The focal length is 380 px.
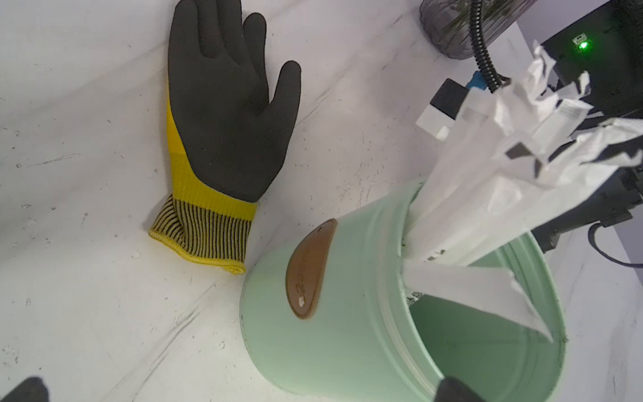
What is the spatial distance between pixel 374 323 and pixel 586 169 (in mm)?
93

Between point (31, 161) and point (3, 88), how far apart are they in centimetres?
5.3

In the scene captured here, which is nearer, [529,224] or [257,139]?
[529,224]

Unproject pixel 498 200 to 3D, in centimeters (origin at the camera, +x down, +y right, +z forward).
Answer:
(-0.1, 5.0, 12.6)

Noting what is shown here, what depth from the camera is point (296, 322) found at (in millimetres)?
224

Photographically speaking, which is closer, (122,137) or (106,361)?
(106,361)

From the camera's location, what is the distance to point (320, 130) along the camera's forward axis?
38.4 cm

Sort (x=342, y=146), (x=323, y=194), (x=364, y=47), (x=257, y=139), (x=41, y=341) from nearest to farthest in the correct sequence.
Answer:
(x=41, y=341), (x=257, y=139), (x=323, y=194), (x=342, y=146), (x=364, y=47)

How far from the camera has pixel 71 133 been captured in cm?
24.2

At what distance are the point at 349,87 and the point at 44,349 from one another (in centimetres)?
35.4

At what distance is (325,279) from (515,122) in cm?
11.4

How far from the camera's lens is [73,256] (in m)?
0.224

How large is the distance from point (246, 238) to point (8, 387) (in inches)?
6.71

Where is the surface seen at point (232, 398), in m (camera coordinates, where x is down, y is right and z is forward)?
(0.125, -0.062, 0.261)

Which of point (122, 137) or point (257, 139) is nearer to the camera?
point (122, 137)

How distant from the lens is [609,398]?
516 mm

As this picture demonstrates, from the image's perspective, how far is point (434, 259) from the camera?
161mm

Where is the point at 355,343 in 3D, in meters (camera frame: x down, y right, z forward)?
(0.061, 0.014, 0.188)

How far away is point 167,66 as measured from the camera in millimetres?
303

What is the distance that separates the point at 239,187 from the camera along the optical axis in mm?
290

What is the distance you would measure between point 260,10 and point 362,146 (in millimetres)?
168

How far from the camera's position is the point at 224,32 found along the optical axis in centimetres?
32.8

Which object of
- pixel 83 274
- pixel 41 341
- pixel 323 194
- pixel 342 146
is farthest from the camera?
pixel 342 146
